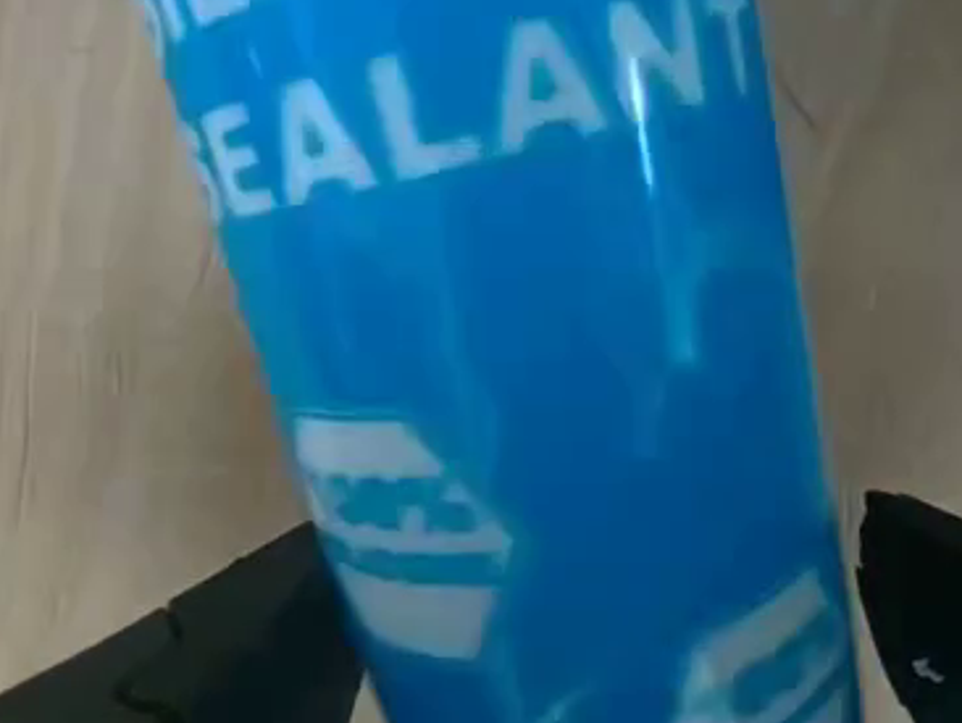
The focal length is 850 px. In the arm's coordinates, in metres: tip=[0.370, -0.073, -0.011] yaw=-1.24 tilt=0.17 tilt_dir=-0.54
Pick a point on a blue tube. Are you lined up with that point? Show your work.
Blue tube: pixel (466, 74)
Going straight down, the gripper lands at: (608, 518)
Error right in the image: about -0.019 m
Error up in the image: about 0.051 m
Image right, in the arm's axes = (cos(yaw), sin(yaw)) = (cos(-1.24), sin(-1.24)) = (0.325, -0.946)
Image up, in the arm's axes = (-sin(yaw), cos(yaw)) = (0.946, 0.325)
Move = error right * image right + error up * image up = -0.019 * (0.325, -0.946) + 0.051 * (0.946, 0.325) = (0.042, 0.035) m
Goal = tip + move = (0.370, -0.073) + (0.042, 0.035) = (0.412, -0.038) m
Length of the move = sqrt(0.042^2 + 0.035^2) = 0.055 m
Lined up (within 0.02 m)? 0.055 >= 0.02, so no
